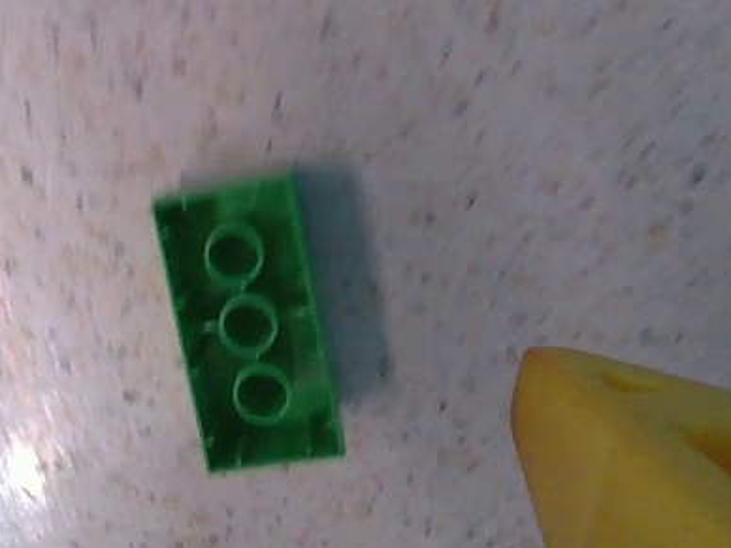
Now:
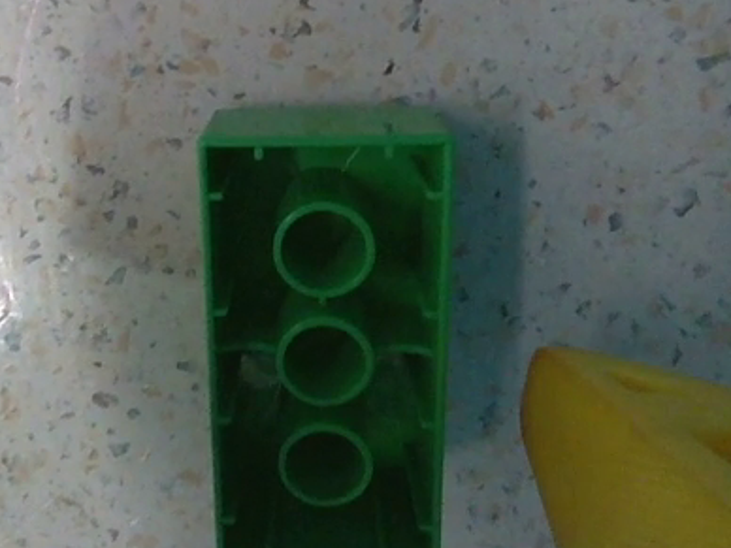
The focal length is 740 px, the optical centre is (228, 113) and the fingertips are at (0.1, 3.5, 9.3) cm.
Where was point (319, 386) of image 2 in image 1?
[250, 346]
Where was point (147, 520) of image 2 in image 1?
[172, 484]
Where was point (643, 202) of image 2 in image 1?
[444, 203]
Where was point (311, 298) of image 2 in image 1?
[236, 291]
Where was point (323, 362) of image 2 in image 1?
[253, 329]
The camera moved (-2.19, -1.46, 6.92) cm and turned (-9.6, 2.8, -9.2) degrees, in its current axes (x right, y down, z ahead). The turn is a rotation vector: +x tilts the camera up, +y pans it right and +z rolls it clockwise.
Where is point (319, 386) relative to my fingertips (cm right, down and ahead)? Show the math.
Same point in image 1: (250, 346)
Lens distortion: small
Corrected for the turn = (250, 346) rotated by (9.6, -2.8, 9.2) degrees = (187, 214)
Parallax in y = 214 - 386 = -172 px
Pixels from centre = 214 - 113 = 101 px
Depth = (focal length * move down - pixels from centre * move ahead) / parallax = (740 * (-1.46) - 101 * 6.92) / (-172) = (-1080.4 - 698.92) / (-172) = -1779.32 / (-172) = 10.3 cm
Right of the camera = (x - centre x) * depth / focal length = (319 - 228) * 10.3 / 740 = 1.3 cm
Down from the camera = (y - centre y) * depth / focal length = (386 - 113) * 10.3 / 740 = 3.8 cm
Offset = (right, down, depth) - fingertips = (1.3, 3.8, 10.3) - (0.1, 3.5, 9.3) = (1.2, 0.3, 1.0) cm
Between the fingers? maybe
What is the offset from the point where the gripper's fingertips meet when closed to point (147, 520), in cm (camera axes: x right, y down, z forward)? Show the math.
Same point in image 1: (172, 484)
Lens distortion: small
Corrected for the turn = (172, 484) rotated by (9.6, -2.8, 9.2) degrees = (95, 327)
Parallax in y = 327 - 520 = -193 px
Pixels from centre = 327 - 113 = 214 px
Depth = (focal length * move down - pixels from centre * move ahead) / parallax = (740 * (-1.46) - 214 * 6.92) / (-193) = (-1080.4 - 1480.88) / (-193) = -2561.28 / (-193) = 13.3 cm
Right of the camera = (x - centre x) * depth / focal length = (147 - 228) * 13.3 / 740 = -1.5 cm
Down from the camera = (y - centre y) * depth / focal length = (520 - 113) * 13.3 / 740 = 7.3 cm
Offset = (right, down, depth) - fingertips = (-1.5, 7.3, 13.3) - (0.1, 3.5, 9.3) = (-1.6, 3.8, 4.0) cm
Between the fingers? no
